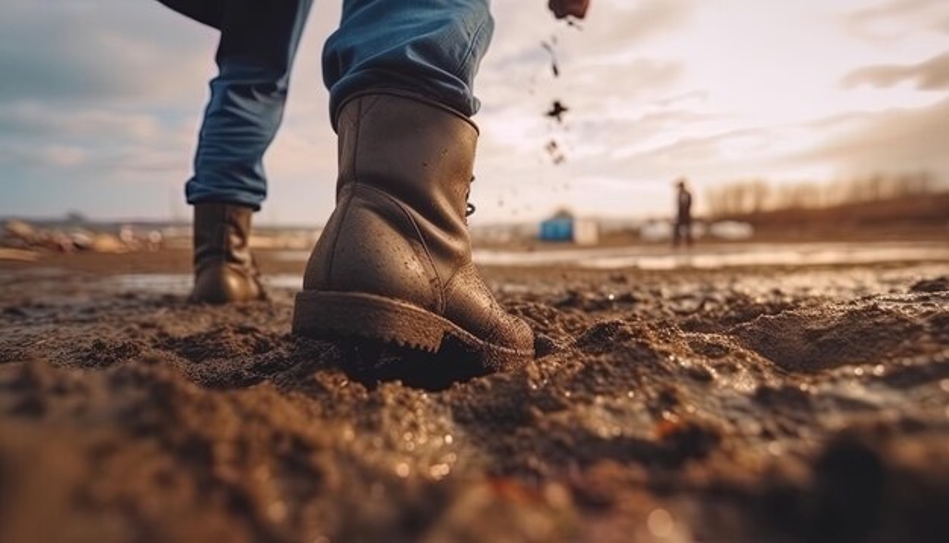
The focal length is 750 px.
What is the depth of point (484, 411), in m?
0.558
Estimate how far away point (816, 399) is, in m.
0.504
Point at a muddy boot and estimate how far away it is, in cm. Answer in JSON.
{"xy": [405, 240], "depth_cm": 65.8}
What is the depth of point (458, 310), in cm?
67.7
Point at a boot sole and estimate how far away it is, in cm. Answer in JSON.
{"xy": [390, 325], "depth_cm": 61.7}
